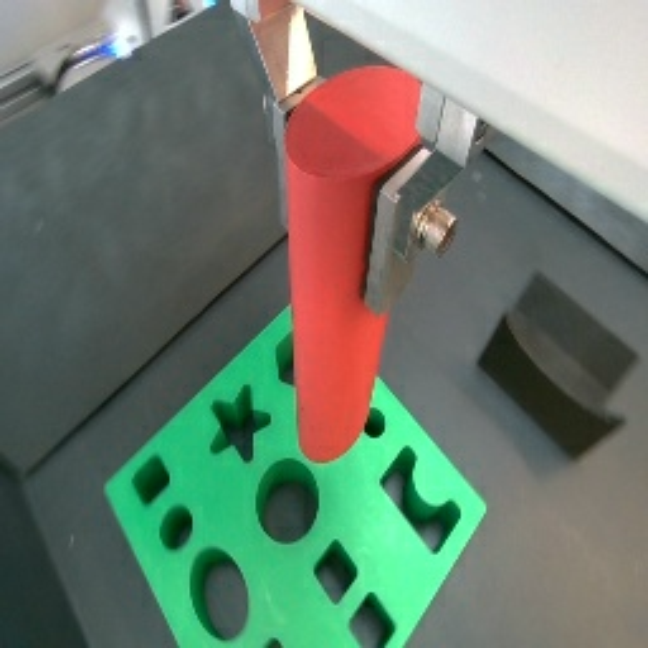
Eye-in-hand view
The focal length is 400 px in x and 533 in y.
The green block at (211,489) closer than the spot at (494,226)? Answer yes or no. Yes
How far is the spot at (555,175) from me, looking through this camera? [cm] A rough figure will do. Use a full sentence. The spot at (555,175) sits 56 cm from the camera.
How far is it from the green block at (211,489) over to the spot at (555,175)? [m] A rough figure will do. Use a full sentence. The segment joining the green block at (211,489) and the spot at (555,175) has a length of 0.55 m.
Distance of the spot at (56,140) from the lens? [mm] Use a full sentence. In camera coordinates, the spot at (56,140) has a depth of 365 mm.
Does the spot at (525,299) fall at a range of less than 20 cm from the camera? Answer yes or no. No
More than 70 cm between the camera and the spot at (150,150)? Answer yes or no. No
